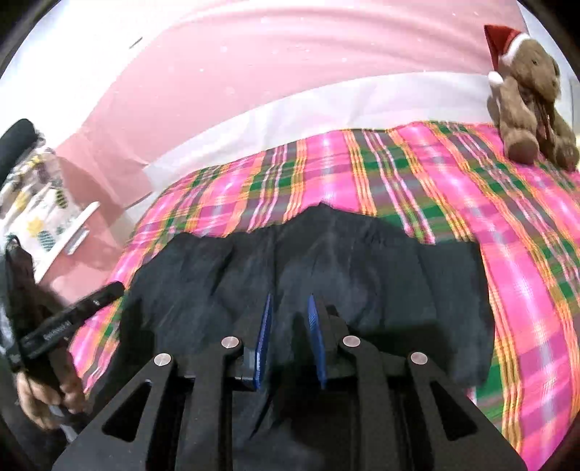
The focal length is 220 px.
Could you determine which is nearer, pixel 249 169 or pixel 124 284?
pixel 124 284

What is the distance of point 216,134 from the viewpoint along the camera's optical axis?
68.7cm

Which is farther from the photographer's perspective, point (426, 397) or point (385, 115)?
point (385, 115)

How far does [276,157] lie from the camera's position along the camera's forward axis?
2.032 ft

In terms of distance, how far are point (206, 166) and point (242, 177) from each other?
0.286 meters

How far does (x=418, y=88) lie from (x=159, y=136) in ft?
3.064

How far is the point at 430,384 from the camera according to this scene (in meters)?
0.050

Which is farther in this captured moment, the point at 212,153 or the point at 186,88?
the point at 212,153

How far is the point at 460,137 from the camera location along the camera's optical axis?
42.0 centimetres

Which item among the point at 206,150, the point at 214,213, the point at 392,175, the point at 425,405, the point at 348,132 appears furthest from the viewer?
the point at 206,150

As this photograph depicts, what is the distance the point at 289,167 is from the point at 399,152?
0.283 meters

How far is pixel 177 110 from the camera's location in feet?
2.059

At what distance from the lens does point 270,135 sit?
0.668 m

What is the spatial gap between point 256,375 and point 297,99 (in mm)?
694

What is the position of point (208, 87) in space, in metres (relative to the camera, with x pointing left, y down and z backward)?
(0.262, -0.508, -0.564)

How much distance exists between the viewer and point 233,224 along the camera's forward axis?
18.27 inches

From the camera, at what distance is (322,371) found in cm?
6.5

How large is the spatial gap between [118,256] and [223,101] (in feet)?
2.245

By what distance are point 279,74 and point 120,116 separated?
0.707 m

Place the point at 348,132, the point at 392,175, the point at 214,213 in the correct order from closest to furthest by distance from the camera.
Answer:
1. the point at 392,175
2. the point at 214,213
3. the point at 348,132

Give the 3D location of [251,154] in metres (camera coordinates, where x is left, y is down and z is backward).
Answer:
(0.129, -0.306, -0.726)

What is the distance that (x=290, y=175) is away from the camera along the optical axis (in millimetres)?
522

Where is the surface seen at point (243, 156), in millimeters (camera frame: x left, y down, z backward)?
(162, -306, -736)
